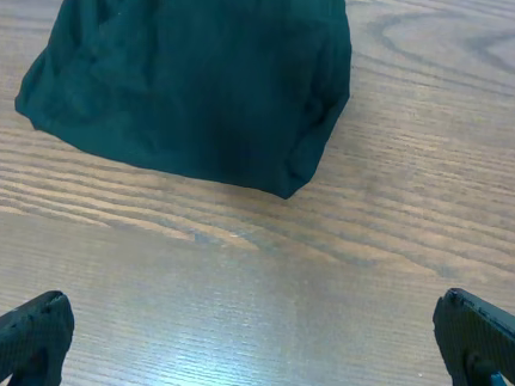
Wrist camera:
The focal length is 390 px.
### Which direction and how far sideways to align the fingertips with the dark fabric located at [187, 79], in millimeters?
Left 65 millimeters.

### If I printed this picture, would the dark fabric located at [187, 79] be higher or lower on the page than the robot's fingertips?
Higher.

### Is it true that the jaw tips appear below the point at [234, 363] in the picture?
No.

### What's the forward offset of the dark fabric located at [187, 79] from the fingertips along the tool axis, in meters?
0.301 meters.

